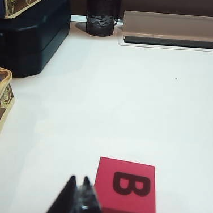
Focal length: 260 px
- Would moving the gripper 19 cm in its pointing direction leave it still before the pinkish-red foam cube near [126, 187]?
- no
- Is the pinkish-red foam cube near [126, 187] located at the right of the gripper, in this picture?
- yes
